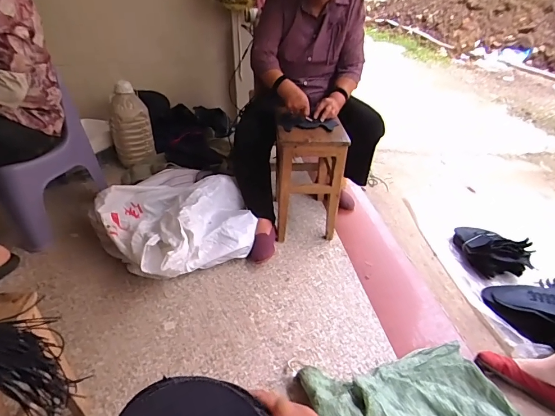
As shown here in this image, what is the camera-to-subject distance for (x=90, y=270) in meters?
1.235

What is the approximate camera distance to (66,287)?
1.148 m

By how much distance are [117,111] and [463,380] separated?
1712 mm

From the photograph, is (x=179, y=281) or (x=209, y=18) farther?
(x=209, y=18)

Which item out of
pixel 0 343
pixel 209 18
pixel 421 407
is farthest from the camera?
pixel 209 18

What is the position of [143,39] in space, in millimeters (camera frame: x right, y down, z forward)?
(-822, -1036, 2226)

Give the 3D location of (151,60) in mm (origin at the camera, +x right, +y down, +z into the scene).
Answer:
(-792, -927, 2289)

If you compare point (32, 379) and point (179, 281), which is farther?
point (179, 281)

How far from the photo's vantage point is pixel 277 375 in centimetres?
96.0

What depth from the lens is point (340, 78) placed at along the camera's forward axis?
1.482m

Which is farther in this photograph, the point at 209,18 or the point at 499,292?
the point at 209,18

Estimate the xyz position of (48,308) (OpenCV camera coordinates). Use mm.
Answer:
(-705, 309, 1117)

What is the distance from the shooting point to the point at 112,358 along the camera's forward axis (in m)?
0.989

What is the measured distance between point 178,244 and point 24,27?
0.766m

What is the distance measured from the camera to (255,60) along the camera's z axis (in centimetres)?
140.1

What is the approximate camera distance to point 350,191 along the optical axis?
5.489ft

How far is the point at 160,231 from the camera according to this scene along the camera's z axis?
3.924 feet

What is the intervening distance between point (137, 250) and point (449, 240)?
4.082 feet

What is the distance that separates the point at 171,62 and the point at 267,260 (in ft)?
5.181

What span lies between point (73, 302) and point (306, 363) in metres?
0.733

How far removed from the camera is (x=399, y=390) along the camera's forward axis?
924 mm

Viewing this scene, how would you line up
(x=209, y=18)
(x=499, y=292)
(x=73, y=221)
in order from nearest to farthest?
(x=499, y=292) < (x=73, y=221) < (x=209, y=18)

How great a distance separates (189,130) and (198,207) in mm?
986
